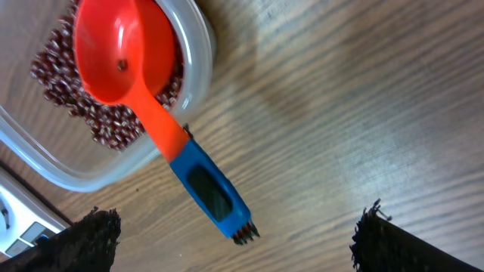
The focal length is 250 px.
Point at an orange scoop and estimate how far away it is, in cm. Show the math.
Location: (123, 34)
Edge pixels: (84, 87), (170, 74)
Apparent size = sqrt((170 - 84)^2 + (87 - 74)^2) = 87 px
True size: about 5.2 cm
Depth = focal length * true size / apparent size = 250 * 5.2 / 87 = 14.9 cm
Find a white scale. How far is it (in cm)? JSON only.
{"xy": [31, 223], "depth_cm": 30.8}
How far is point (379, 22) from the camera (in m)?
0.144
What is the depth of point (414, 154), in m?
0.172
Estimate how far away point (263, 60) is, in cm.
17.0
